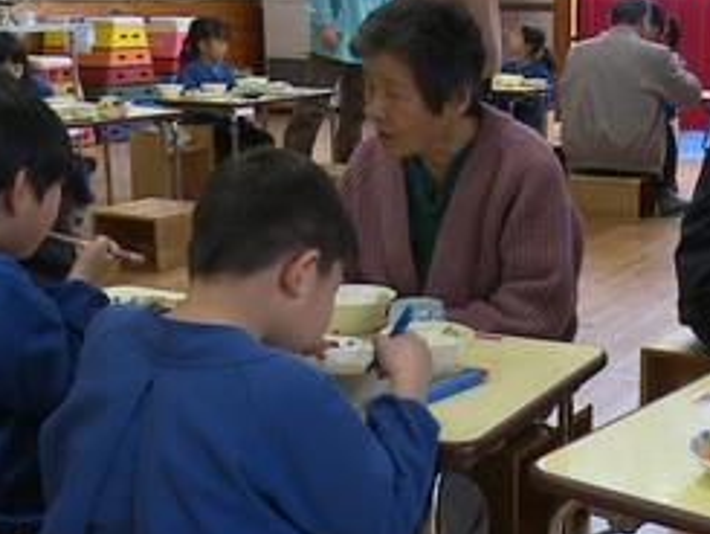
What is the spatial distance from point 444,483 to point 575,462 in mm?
497

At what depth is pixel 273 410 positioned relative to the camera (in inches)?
52.2

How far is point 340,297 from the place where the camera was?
6.62ft

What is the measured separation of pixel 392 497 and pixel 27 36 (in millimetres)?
8588

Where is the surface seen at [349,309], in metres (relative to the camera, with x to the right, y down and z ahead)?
(-0.01, 0.07, 1.97)

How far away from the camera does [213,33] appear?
768cm

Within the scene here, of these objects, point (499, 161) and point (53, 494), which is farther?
point (499, 161)

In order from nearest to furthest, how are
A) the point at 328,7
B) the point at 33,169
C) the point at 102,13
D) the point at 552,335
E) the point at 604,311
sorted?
1. the point at 33,169
2. the point at 552,335
3. the point at 604,311
4. the point at 328,7
5. the point at 102,13

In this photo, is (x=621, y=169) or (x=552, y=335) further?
(x=621, y=169)

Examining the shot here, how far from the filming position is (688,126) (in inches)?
399

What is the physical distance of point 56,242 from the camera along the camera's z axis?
239 centimetres

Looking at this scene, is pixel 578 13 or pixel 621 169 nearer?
pixel 621 169

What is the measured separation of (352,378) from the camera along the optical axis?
5.64 ft

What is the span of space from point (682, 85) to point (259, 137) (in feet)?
8.44

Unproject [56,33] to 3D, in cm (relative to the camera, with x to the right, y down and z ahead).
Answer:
(-217, -173, 946)

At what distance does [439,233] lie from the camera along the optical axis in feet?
8.02

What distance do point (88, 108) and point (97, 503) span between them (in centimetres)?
524

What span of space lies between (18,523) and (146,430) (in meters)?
0.49

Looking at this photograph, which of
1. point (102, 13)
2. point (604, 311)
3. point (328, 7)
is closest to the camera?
point (604, 311)

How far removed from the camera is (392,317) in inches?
80.1

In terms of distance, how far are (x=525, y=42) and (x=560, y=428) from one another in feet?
22.8

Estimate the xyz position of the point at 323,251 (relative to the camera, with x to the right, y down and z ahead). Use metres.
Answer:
(-0.04, -0.02, 1.46)

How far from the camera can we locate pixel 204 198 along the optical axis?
1458 mm
